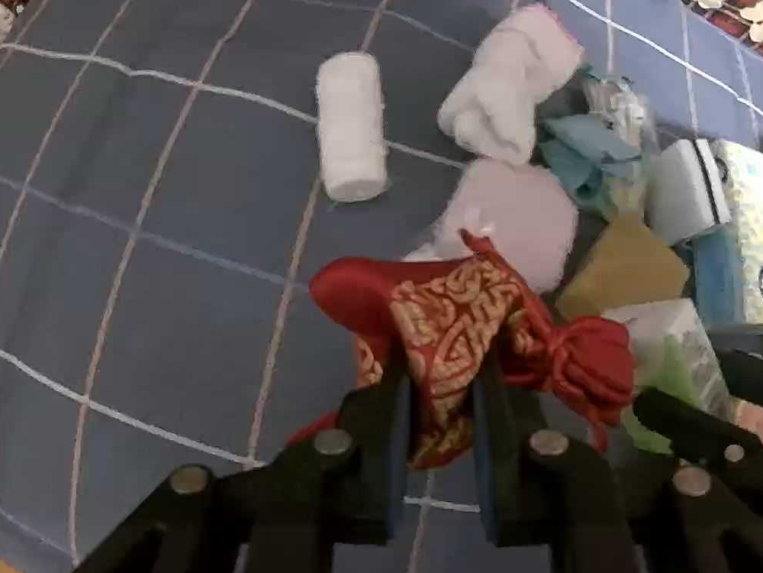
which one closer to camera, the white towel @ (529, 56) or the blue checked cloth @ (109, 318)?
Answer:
blue checked cloth
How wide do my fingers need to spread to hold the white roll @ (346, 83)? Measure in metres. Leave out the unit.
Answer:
0.03
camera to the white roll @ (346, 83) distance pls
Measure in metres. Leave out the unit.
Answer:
0.24
